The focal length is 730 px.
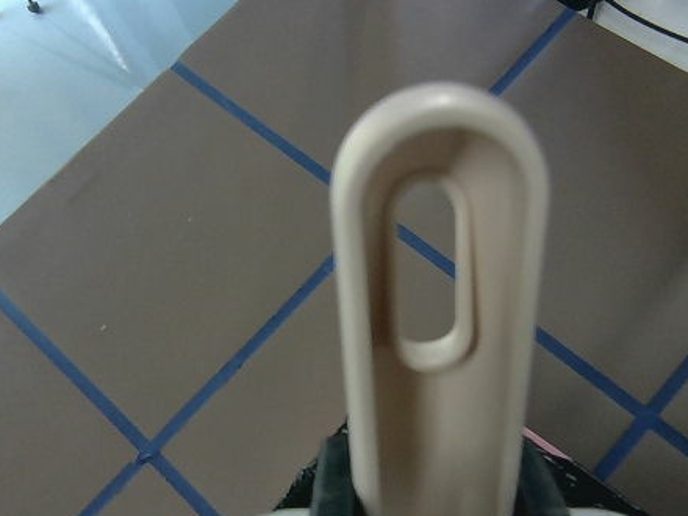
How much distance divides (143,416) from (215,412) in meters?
0.053

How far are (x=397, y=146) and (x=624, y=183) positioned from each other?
0.459 metres

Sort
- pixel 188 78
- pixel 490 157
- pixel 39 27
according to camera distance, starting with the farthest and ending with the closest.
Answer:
1. pixel 39 27
2. pixel 188 78
3. pixel 490 157

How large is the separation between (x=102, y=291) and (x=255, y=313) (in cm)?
12.4

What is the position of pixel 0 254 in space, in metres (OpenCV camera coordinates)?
(-0.273, -0.003, 0.596)

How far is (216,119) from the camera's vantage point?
1.999 ft

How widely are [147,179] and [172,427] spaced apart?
20.5 centimetres

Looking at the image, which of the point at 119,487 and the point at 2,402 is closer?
the point at 119,487

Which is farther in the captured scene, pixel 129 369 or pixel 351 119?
pixel 351 119

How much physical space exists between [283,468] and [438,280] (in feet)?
0.549

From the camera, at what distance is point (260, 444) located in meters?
0.494

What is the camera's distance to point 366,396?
12.7 centimetres

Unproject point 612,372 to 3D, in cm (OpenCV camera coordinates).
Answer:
(17.6, 7.6, 47.1)

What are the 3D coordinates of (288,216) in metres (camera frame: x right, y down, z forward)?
(-0.042, -0.031, 0.561)

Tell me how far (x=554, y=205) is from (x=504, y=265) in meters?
0.428

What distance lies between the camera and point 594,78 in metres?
0.561

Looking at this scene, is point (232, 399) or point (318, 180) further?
point (318, 180)

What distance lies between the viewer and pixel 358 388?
12.6cm

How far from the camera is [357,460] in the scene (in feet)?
0.429

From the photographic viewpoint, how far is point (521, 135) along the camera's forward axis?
0.344ft

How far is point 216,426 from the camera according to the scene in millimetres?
506

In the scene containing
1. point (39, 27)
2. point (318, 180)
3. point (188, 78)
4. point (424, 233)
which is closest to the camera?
point (424, 233)

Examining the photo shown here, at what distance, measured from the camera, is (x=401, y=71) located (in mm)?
595
